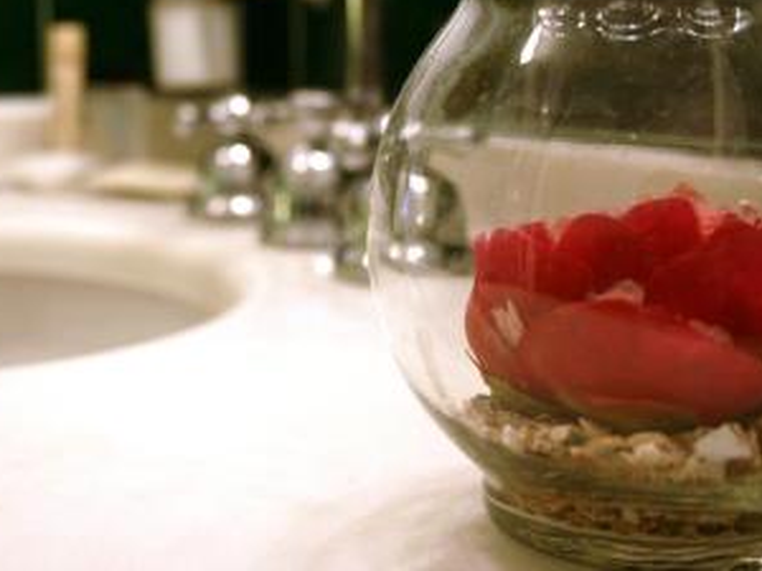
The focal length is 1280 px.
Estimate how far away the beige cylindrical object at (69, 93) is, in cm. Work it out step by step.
Edge pixels: (66, 21), (66, 150)
True span ≈ 13.1 cm
Span in the image = 150 − 21 = 129 px
Depth = focal length × true span / span in the image = 1280 × 13.1 / 129 = 130.0 cm
